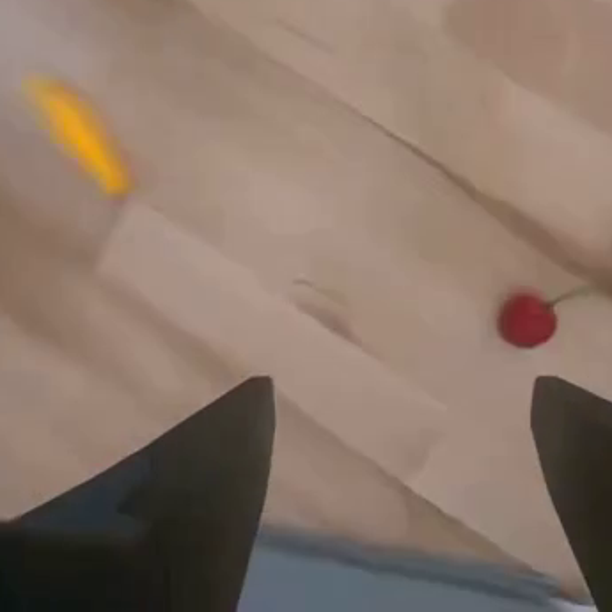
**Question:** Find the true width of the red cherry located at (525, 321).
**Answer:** 2.6 cm

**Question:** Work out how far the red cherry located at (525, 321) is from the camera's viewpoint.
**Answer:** 26.0 cm

